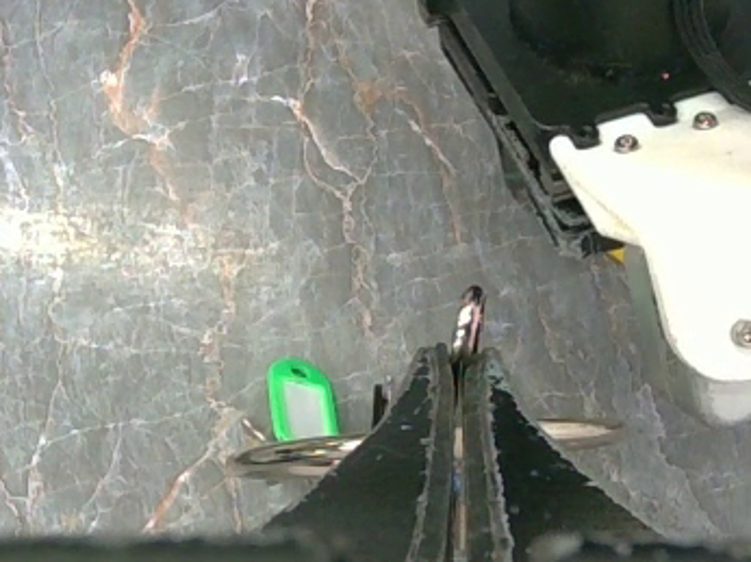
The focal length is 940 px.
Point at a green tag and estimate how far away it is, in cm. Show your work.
Position in the image: (300, 385)
Endpoints: (298, 360), (305, 437)
Span in pixels = √((305 - 298)² + (437 - 360)²) = 77 px
Physical span ≈ 2.6 cm
Depth = focal length · physical span / span in pixels = 940 · 2.6 / 77 = 31.7 cm
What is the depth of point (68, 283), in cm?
31.0
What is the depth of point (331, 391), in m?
0.32
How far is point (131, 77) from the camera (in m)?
0.34
